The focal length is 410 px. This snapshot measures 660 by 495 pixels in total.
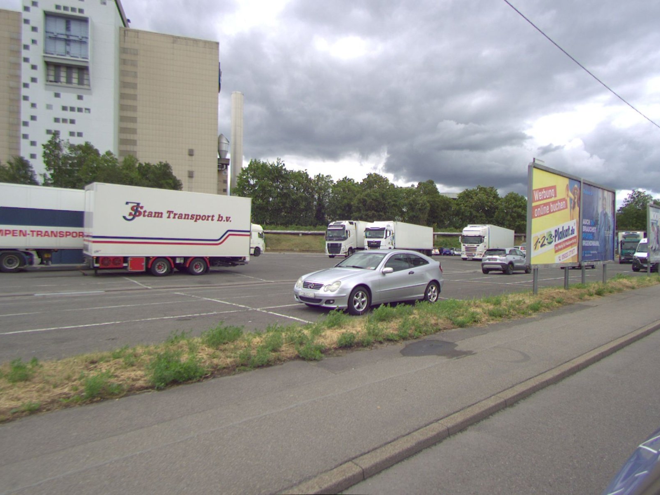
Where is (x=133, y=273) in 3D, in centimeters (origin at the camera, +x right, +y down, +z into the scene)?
(-964, 121, 1994)

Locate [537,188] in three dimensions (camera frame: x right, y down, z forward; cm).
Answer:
(559, -153, 1115)

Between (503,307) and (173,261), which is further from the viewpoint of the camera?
(173,261)

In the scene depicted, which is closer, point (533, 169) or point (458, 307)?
point (458, 307)

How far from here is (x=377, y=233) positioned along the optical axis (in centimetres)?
4519

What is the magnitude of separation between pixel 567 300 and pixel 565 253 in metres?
2.11

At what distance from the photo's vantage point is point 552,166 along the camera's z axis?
11670 mm

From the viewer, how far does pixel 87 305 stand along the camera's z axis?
999cm

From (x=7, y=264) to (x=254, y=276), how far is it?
447 inches

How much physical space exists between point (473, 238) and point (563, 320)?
136ft

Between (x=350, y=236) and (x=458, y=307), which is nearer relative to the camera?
(x=458, y=307)

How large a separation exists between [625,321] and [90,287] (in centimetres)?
1615

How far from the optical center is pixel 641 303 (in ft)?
36.0

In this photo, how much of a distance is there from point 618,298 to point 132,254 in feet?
60.4

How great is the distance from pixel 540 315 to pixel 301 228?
6997 cm

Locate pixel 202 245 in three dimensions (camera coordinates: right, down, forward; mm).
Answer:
(-6374, -108, 20384)

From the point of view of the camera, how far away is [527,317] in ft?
27.3

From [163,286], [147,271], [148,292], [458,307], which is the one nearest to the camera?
[458,307]

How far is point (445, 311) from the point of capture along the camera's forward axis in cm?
813

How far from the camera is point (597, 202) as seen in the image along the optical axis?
1445 centimetres

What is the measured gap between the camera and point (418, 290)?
33.6 feet

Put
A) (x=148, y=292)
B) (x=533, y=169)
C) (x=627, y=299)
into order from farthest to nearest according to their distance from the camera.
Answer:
(x=148, y=292)
(x=627, y=299)
(x=533, y=169)

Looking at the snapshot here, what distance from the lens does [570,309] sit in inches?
379
